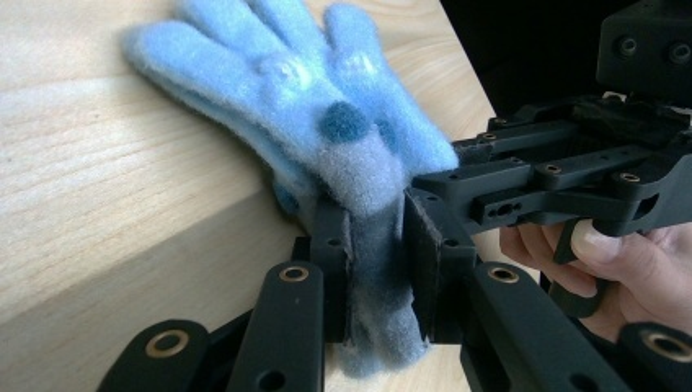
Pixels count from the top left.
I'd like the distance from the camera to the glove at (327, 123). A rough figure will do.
Its depth is about 0.08 metres.
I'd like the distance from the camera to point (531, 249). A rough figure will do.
Its depth is about 0.19 metres.
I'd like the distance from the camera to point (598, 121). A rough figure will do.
Its depth is about 0.15 metres.
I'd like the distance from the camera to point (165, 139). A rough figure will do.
Its depth is about 0.09 metres.
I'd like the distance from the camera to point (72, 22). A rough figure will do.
Its depth is about 0.09 metres.
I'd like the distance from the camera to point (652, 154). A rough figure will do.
Its depth is about 0.13 metres.
